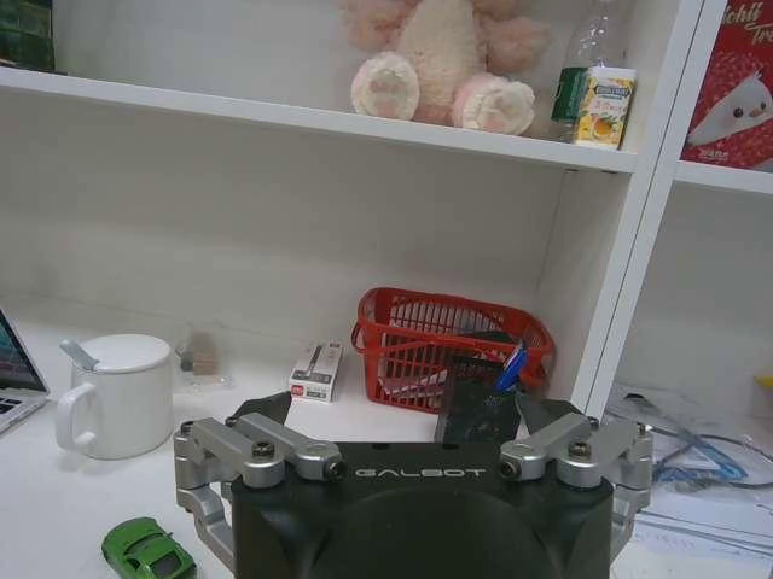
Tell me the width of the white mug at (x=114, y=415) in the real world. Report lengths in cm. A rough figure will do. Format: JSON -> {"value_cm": 9}
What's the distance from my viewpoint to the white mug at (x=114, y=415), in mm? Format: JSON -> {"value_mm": 436}
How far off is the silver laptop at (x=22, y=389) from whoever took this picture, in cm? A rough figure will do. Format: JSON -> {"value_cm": 52}
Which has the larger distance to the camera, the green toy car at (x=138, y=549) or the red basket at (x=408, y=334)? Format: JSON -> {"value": "red basket"}
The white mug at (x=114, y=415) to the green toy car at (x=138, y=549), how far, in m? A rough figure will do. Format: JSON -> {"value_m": 0.15}
